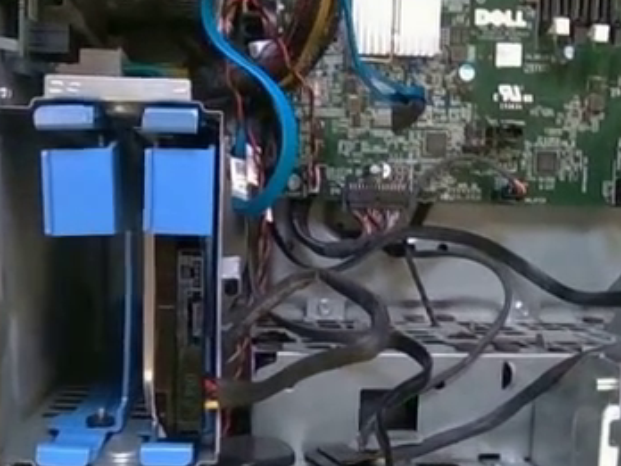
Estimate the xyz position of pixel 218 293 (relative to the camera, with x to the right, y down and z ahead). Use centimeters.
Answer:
(-3.0, 2.0, 22.6)

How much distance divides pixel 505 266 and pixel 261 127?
0.531 ft

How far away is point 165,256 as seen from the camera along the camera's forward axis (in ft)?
0.72

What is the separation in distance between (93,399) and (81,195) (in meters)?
0.10

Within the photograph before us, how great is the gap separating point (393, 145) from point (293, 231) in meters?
0.07

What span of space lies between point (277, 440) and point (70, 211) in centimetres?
11.6

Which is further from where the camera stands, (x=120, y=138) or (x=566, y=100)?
(x=566, y=100)

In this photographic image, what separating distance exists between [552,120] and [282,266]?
157 mm

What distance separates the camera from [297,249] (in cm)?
36.1

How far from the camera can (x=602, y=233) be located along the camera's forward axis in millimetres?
393

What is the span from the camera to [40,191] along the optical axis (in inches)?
10.24

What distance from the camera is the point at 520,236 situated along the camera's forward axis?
0.39 m

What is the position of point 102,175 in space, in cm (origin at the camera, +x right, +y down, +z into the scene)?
(-6.3, -1.7, 21.1)

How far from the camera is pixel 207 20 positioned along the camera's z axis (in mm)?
251

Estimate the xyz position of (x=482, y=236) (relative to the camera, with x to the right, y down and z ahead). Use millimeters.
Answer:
(90, 2, 380)

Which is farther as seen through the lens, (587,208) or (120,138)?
(587,208)

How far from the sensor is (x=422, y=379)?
0.28 m

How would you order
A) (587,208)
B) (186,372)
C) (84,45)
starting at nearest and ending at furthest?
(186,372) → (84,45) → (587,208)

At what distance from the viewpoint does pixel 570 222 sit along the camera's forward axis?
0.39 m

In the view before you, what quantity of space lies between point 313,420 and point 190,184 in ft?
0.38

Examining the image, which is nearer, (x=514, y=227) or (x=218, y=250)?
(x=218, y=250)

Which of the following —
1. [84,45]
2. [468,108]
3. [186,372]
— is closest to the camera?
[186,372]

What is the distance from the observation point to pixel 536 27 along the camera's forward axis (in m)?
0.37
